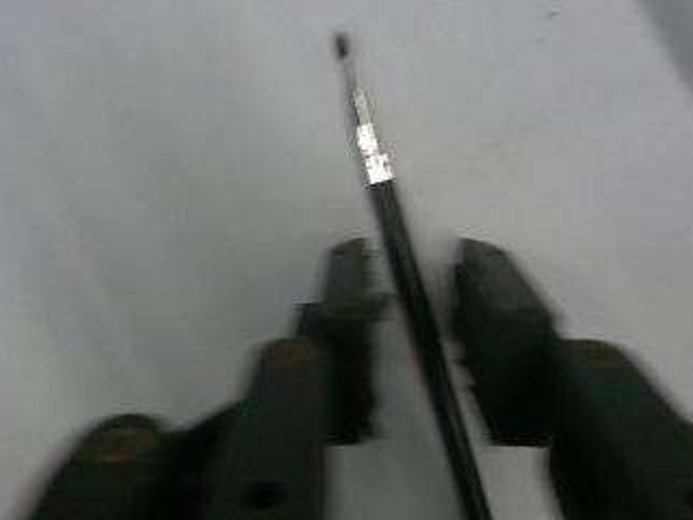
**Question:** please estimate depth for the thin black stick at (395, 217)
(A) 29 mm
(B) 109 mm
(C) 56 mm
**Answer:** B

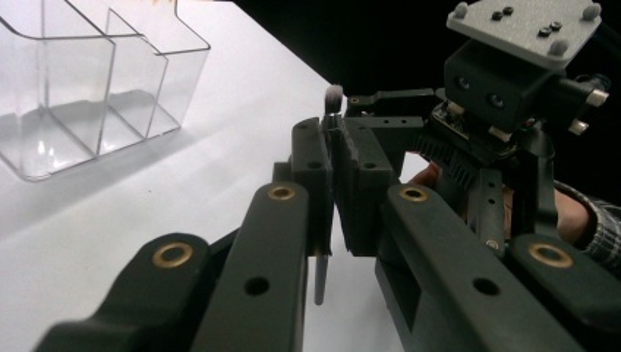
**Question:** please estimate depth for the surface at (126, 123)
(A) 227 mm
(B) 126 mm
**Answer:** A

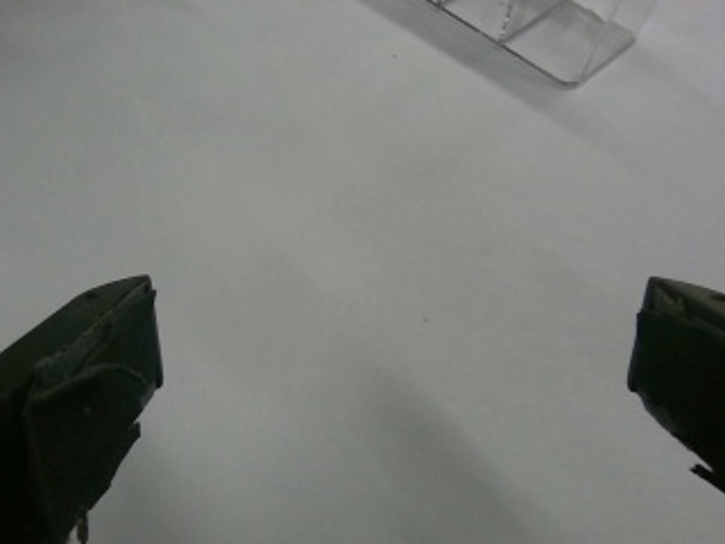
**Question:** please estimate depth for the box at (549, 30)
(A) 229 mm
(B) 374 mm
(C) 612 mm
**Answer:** A

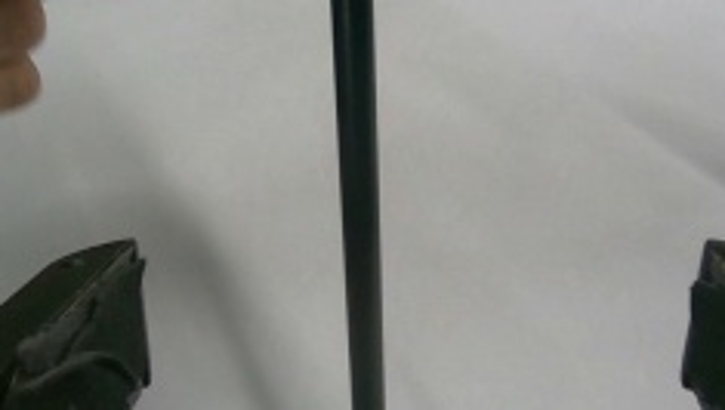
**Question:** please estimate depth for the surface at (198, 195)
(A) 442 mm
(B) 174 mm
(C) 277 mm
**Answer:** C

